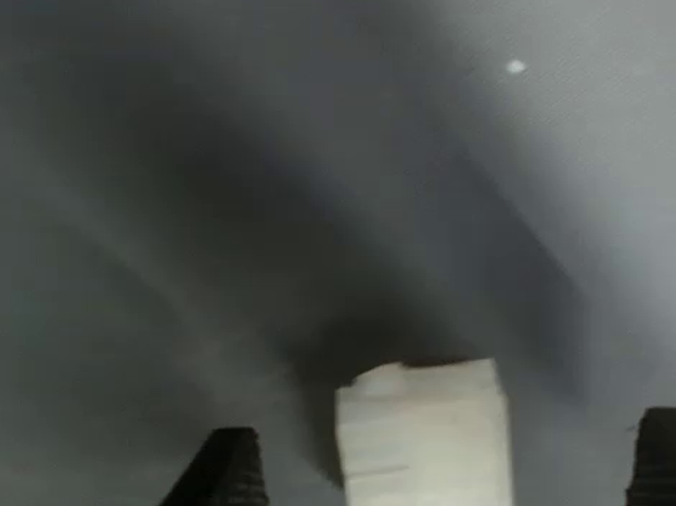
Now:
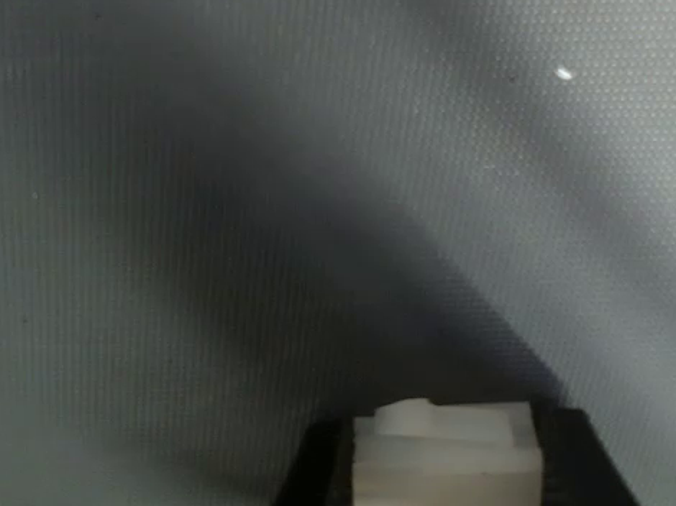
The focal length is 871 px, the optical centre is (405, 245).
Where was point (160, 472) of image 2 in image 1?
[144, 426]
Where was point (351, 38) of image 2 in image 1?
[330, 29]
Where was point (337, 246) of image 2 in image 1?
[313, 217]
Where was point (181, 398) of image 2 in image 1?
[166, 357]
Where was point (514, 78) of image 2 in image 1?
[473, 69]
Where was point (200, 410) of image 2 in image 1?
[183, 368]
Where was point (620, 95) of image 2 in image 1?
[565, 86]
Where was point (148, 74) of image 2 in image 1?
[147, 56]
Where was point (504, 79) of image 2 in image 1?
[464, 70]
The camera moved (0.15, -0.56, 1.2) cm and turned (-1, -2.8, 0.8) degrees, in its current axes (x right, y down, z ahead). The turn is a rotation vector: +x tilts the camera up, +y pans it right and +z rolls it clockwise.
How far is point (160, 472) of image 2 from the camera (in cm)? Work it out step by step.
Same point in image 1: (144, 426)
Lens distortion: small
With the camera's turn undone = (144, 426) rotated by (1, 2.8, -0.8) degrees = (193, 411)
Parallax in y = 411 - 472 = -61 px
Pixels from centre = 411 - 245 = 166 px
Depth = (focal length × move down - pixels from centre × move ahead) / parallax = (871 × (-0.56) - 166 × 1.2) / (-61) = (-487.76 - 199.2) / (-61) = -686.96 / (-61) = 11.3 cm
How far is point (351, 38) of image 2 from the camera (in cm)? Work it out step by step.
Same point in image 1: (330, 29)
Lens distortion: small
With the camera's turn undone = (330, 29) rotated by (1, 2.8, -0.8) degrees = (369, 14)
Parallax in y = 14 - 38 = -24 px
Pixels from centre = 14 - 245 = -231 px
Depth = (focal length × move down - pixels from centre × move ahead) / parallax = (871 × (-0.56) - (-231) × 1.2) / (-24) = (-487.76 - (-277.2)) / (-24) = -210.56 / (-24) = 8.8 cm
